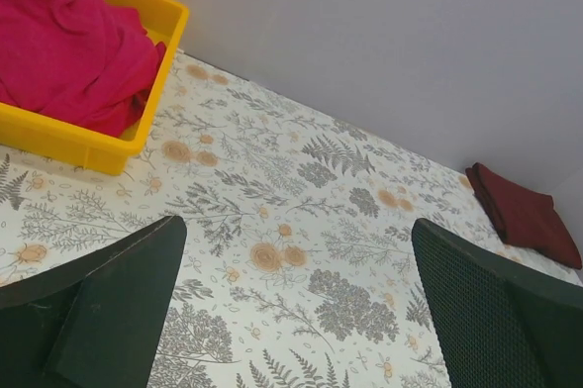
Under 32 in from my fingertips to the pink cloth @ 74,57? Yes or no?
yes
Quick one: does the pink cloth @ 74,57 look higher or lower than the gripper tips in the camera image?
higher
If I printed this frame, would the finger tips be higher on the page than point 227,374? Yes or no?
yes
